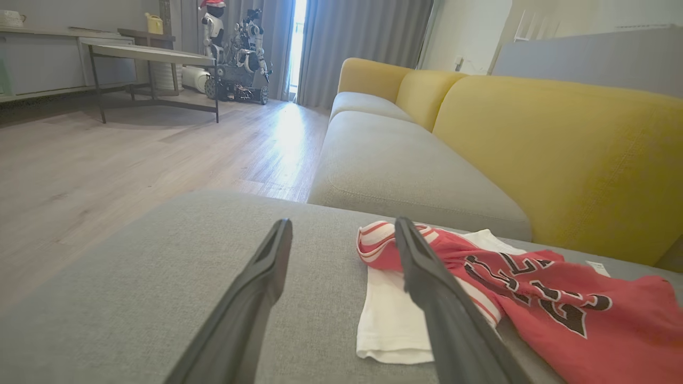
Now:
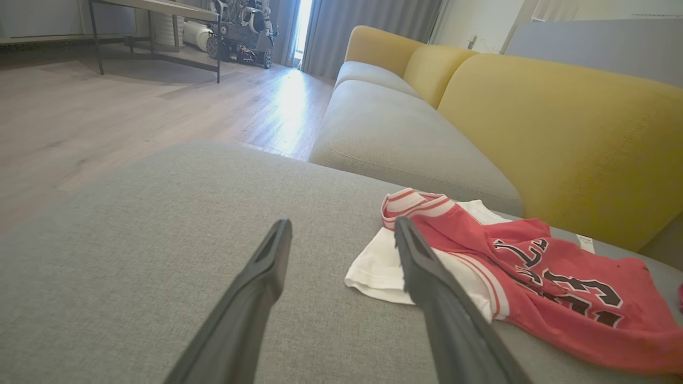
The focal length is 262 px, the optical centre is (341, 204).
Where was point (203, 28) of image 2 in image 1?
[200, 71]
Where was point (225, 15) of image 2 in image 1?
[221, 58]
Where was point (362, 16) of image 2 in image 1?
[351, 49]
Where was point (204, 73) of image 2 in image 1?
[203, 115]
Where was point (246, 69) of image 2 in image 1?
[244, 107]
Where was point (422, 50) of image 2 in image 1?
[411, 76]
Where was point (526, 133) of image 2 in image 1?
[524, 151]
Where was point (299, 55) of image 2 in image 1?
[293, 89]
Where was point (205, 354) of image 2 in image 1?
on the gripper
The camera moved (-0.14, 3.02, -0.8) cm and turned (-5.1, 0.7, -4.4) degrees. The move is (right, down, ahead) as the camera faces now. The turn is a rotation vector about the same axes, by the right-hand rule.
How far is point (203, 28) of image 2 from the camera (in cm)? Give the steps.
Match in image 1: (200, 71)
Lens distortion: small
Corrected for the turn = (200, 71) rotated by (5.1, -0.7, 4.4) degrees = (200, 28)
Parallax in x = 200 − 203 = -3 px, too small to triangulate
Depth ≈ 270.4 cm
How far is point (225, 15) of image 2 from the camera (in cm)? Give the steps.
Match in image 1: (221, 58)
Lens distortion: small
Corrected for the turn = (221, 58) rotated by (5.1, -0.7, 4.4) degrees = (223, 15)
Parallax in x = 223 − 225 = -2 px, too small to triangulate
Depth ≈ 278.7 cm
